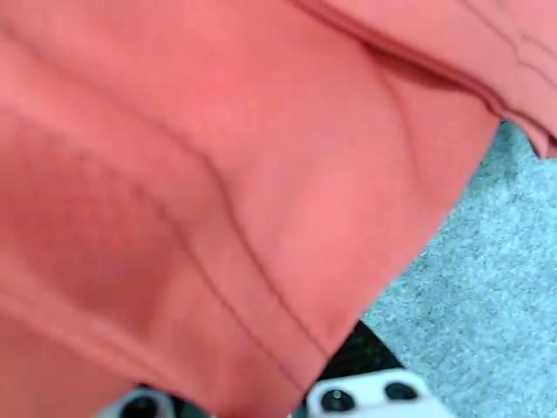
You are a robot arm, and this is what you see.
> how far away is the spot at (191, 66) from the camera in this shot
0.102m
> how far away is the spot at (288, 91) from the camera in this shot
0.106m
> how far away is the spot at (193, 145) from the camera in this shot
0.100m
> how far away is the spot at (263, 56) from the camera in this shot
0.105m
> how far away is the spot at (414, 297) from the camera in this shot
0.150m
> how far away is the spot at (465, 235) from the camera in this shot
0.147m
